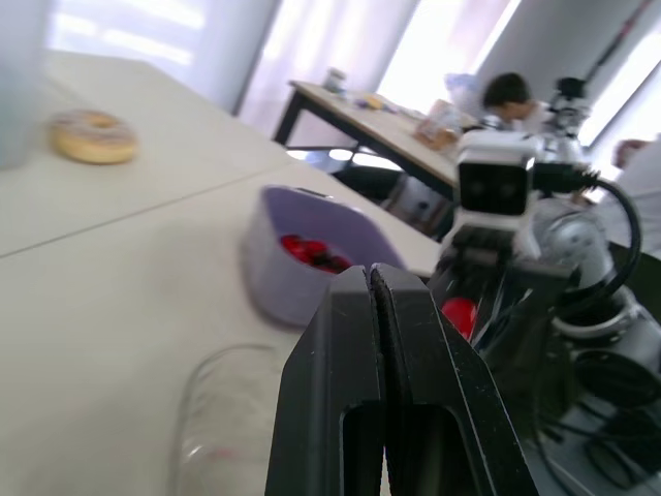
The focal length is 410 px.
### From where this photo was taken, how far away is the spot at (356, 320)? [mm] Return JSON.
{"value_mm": 68}

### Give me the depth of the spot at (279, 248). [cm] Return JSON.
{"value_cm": 32.3}

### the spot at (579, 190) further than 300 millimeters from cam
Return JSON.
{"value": false}

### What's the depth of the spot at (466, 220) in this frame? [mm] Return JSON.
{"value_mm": 256}

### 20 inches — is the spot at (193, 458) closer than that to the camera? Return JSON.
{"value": true}

